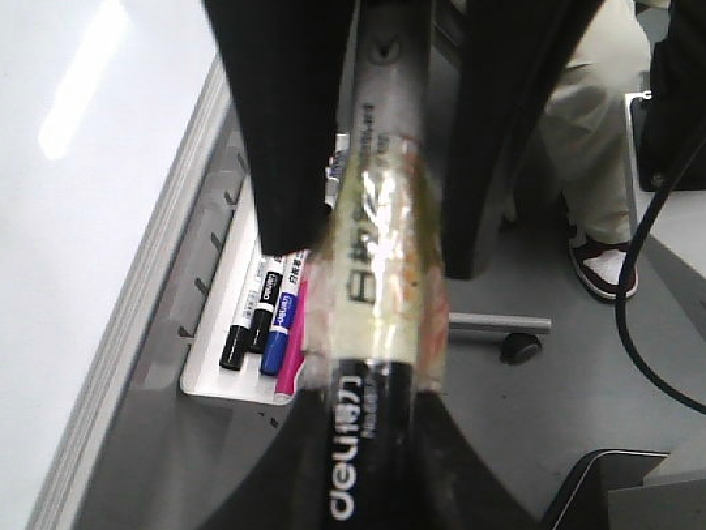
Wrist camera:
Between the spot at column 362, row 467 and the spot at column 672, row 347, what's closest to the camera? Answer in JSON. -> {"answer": "spot at column 362, row 467"}
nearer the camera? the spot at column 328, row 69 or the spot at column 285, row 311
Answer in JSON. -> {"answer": "spot at column 328, row 69"}
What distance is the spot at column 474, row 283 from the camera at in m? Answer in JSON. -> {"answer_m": 1.250}
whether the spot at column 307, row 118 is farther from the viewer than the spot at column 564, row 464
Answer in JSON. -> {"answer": false}
